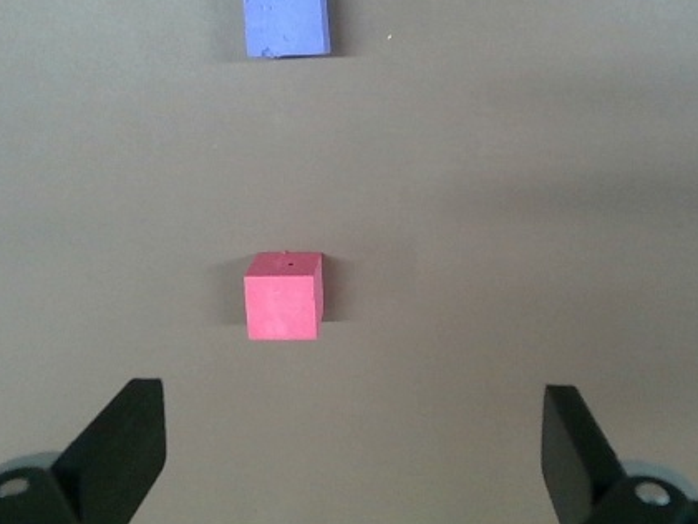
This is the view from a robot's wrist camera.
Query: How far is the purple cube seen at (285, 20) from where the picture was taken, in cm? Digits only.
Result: 50.2
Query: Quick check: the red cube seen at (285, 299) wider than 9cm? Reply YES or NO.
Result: NO
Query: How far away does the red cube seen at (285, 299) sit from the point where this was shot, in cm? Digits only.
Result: 55.0
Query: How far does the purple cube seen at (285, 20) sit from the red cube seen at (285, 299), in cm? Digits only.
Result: 23.2
